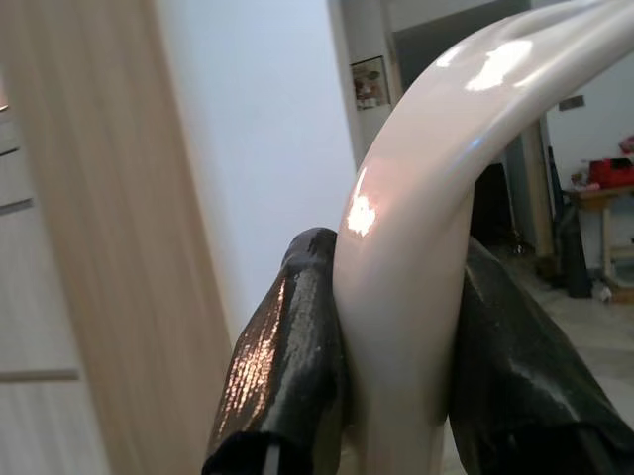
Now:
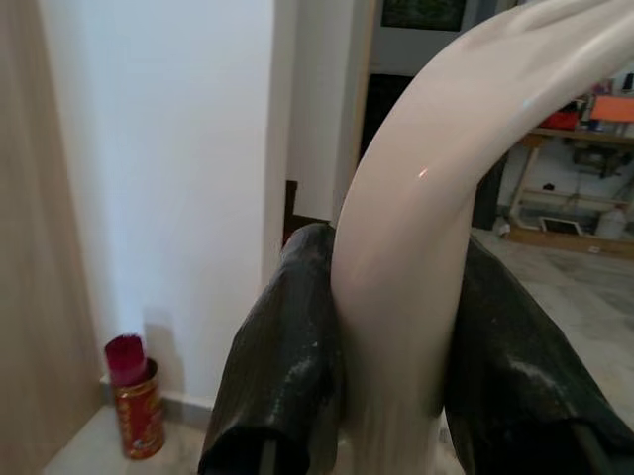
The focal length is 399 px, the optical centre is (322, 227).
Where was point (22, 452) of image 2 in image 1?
out of view
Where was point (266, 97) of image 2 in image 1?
hidden
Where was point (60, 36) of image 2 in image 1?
[221, 253]
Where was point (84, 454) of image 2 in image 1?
out of view
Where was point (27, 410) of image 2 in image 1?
out of view
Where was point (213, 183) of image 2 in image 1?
hidden
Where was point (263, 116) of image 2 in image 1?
hidden
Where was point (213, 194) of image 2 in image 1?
hidden
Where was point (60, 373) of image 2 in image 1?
out of view
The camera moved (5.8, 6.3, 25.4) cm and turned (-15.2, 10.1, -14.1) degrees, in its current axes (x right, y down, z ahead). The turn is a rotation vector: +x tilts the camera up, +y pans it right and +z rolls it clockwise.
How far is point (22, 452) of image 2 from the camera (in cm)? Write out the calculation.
Same point in image 1: out of view, so can't triangulate
Depth ~ 79.5 cm
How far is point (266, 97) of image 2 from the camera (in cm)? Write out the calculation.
Same point in image 1: hidden, so can't triangulate
Depth ~ 69.3 cm
